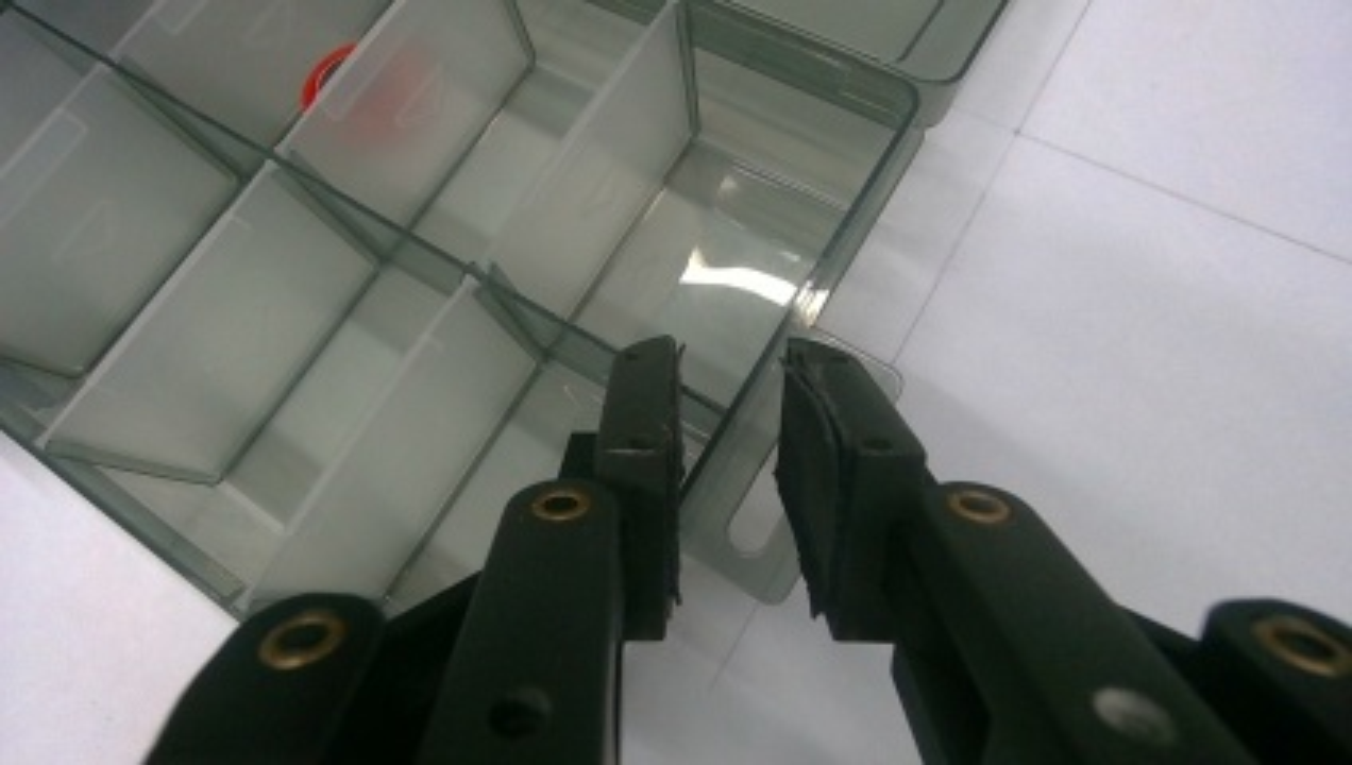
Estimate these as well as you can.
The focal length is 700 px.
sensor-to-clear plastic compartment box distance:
145 mm
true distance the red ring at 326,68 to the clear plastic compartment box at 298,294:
68 mm
